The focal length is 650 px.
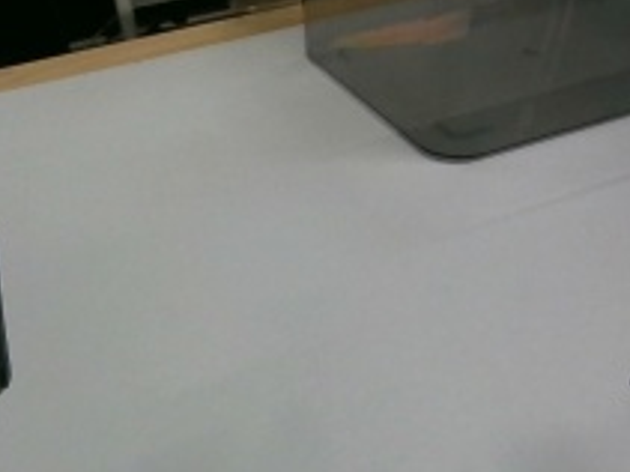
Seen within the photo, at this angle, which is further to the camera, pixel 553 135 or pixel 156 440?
pixel 553 135

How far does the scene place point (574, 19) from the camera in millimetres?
278

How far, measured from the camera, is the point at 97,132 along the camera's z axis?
34.1 centimetres

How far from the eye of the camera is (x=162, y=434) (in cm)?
19.0

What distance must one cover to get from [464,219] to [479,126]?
0.160 feet

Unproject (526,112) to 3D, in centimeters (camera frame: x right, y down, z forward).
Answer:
(9.4, -5.5, 29.8)

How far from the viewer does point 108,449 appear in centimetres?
18.6

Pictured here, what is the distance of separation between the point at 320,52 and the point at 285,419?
0.248 metres

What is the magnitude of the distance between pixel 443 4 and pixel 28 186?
0.204 metres

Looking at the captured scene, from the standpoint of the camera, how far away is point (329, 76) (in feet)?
1.244

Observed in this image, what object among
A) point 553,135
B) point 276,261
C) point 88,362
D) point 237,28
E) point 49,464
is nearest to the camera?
point 49,464

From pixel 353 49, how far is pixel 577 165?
0.125 meters

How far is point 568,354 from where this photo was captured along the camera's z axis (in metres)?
0.211

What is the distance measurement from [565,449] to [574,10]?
0.181 meters

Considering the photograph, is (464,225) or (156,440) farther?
(464,225)

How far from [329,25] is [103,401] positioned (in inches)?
9.54

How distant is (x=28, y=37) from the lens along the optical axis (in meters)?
1.567

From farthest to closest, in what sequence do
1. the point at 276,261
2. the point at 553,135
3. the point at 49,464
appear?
the point at 553,135 > the point at 276,261 > the point at 49,464

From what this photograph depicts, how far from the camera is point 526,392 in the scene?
200 mm

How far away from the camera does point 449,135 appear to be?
0.971 feet

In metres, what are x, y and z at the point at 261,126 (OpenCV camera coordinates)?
(-0.029, -0.057, 0.337)

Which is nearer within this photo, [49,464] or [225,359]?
[49,464]

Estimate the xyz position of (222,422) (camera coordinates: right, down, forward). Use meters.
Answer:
(-0.028, 0.056, 0.193)
